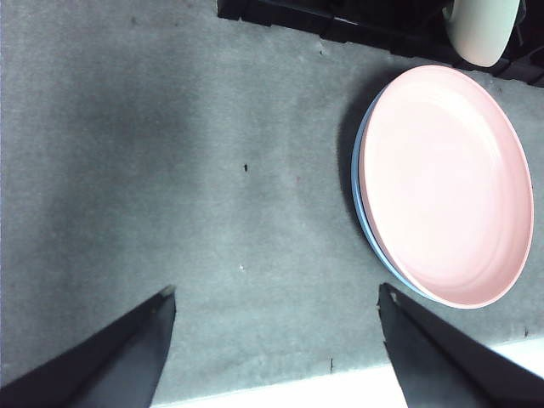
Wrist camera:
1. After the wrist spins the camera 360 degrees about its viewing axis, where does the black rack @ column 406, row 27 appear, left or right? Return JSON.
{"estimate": "right"}
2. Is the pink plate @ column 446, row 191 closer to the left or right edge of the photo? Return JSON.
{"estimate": "right"}
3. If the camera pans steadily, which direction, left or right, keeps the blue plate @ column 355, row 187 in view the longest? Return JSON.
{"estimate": "right"}
